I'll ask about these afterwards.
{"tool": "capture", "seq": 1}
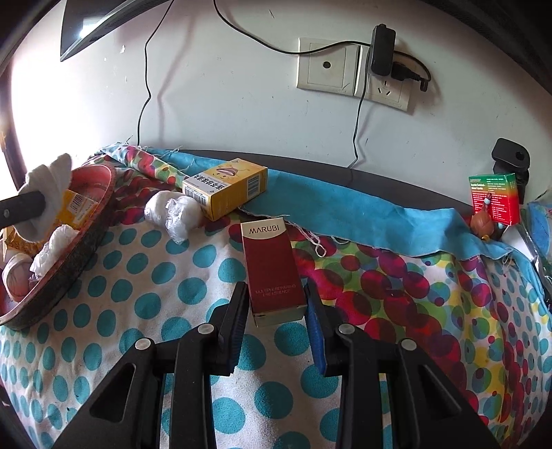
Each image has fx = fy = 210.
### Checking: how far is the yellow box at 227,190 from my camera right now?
19.9 centimeters

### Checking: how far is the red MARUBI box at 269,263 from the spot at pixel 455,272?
19.0 centimeters

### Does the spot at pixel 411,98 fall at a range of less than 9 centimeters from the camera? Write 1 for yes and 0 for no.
0

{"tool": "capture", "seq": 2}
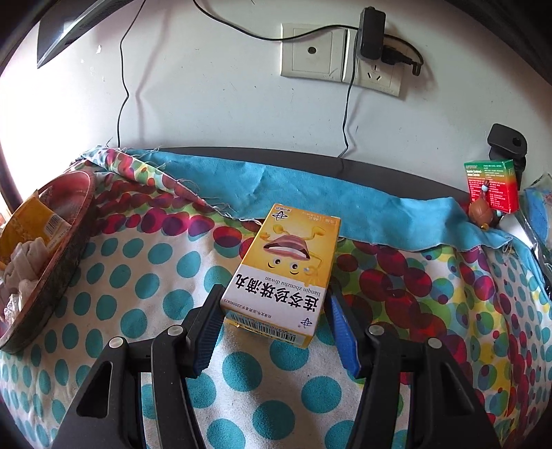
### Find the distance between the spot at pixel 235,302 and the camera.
10.2 centimeters

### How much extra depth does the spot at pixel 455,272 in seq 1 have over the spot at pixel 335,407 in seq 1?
5.9 centimeters

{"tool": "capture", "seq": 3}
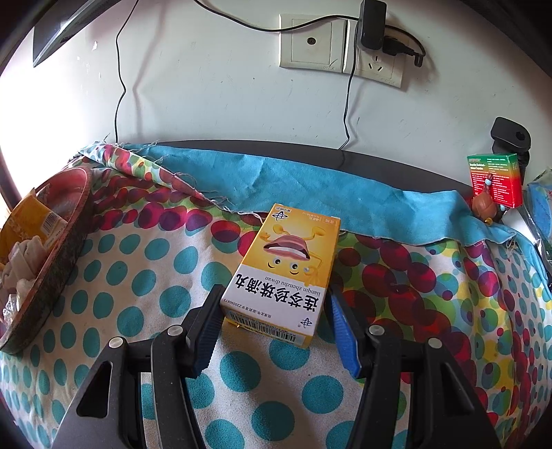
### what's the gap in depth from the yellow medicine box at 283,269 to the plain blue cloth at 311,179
10.9 centimeters

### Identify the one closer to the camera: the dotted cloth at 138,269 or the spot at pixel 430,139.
The dotted cloth at 138,269

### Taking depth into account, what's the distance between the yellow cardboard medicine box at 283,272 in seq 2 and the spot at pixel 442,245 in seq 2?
16.9 centimeters

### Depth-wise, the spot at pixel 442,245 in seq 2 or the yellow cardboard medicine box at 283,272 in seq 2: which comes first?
The yellow cardboard medicine box at 283,272 in seq 2

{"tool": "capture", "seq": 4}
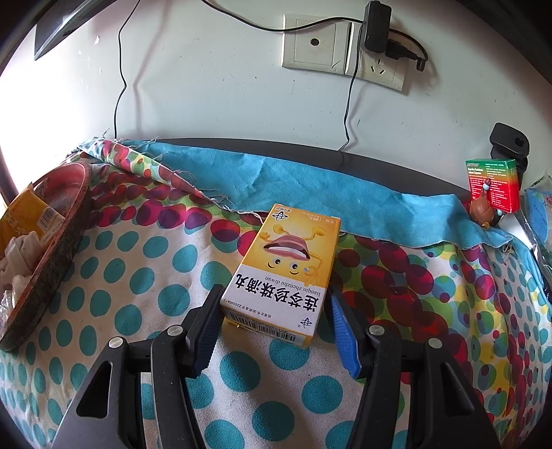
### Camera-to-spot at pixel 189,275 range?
14.5 centimeters

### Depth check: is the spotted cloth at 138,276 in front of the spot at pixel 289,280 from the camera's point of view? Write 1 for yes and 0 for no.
0

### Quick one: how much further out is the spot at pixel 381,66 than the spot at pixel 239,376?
8.5 centimeters

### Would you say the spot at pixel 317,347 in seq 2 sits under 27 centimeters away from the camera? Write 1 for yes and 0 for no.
1

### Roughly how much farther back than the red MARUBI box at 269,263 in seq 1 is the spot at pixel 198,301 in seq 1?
3.2 centimeters

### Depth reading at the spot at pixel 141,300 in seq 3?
13.0 centimeters

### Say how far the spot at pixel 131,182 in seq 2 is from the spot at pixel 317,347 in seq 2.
29.7 centimeters

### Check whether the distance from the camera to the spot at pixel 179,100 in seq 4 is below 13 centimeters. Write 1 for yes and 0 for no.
0

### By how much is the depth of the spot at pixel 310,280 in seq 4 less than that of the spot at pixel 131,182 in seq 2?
13.1 centimeters

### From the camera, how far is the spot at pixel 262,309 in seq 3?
10.0 centimeters

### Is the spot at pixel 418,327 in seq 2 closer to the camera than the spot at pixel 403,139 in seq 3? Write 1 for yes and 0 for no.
1

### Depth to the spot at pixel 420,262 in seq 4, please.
15.9 centimeters

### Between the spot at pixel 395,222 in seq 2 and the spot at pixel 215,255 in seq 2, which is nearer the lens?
The spot at pixel 215,255 in seq 2

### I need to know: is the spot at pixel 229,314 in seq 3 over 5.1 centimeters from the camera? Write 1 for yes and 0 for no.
1

